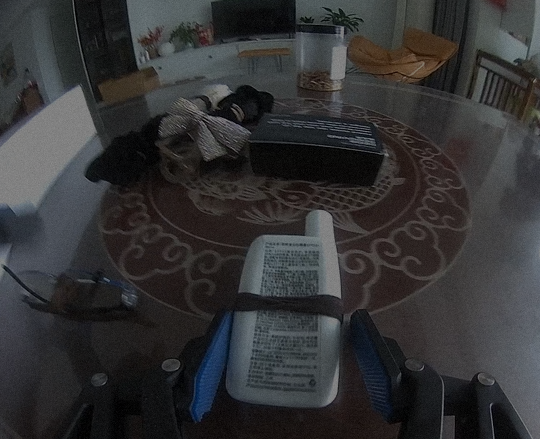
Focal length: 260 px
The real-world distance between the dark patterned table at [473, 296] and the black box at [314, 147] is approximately 15.8 cm.
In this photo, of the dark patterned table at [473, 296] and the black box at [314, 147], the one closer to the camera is the dark patterned table.
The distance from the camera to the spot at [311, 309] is 10.0 cm.
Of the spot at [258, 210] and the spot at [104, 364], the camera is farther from the spot at [258, 210].
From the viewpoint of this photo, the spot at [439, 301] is 12.5 cm away.
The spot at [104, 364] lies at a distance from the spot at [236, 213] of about 14.0 cm.
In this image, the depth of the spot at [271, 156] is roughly 20.2 cm.
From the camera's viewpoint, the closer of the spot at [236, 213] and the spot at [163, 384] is the spot at [163, 384].
